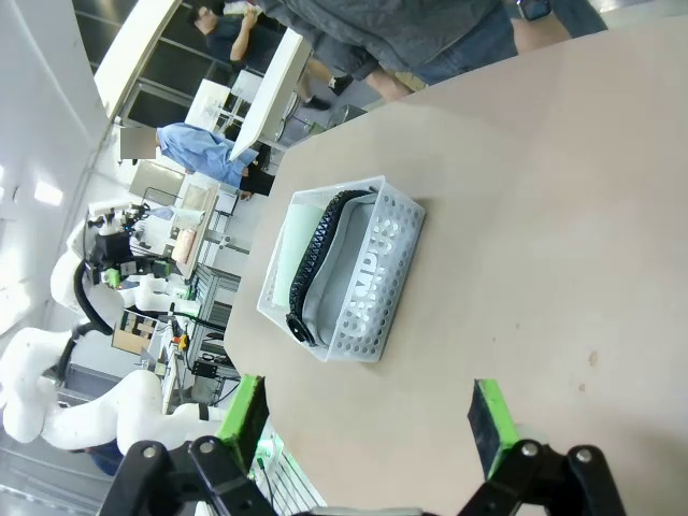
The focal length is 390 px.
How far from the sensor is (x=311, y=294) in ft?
1.42

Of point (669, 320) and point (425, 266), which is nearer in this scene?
point (669, 320)

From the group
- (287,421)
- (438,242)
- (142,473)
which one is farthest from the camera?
(287,421)

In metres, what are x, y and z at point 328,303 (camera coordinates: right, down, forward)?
(-0.010, 0.038, 0.444)

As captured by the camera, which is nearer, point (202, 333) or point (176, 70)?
point (202, 333)

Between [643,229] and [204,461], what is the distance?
0.28 metres

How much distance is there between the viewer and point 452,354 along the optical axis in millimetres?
375

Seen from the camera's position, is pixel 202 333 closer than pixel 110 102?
Yes

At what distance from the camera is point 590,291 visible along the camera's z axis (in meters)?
0.24

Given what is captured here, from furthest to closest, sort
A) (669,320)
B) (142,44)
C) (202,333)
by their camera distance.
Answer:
(142,44), (202,333), (669,320)

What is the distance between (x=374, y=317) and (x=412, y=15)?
41.7 centimetres

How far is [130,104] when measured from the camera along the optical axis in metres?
4.24

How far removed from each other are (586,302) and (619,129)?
0.451 ft

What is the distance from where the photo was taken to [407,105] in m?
0.60

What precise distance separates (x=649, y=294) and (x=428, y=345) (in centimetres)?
24.8

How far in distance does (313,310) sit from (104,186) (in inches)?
203.89

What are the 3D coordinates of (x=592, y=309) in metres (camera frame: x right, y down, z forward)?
(0.182, 0.027, 0.238)

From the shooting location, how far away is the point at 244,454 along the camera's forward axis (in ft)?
0.40

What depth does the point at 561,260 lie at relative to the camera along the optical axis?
276 millimetres

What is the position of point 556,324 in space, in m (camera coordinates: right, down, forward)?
(0.168, 0.041, 0.267)

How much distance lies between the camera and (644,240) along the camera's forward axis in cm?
20.6

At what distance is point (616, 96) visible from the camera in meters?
0.24

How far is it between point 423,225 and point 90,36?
5061 millimetres
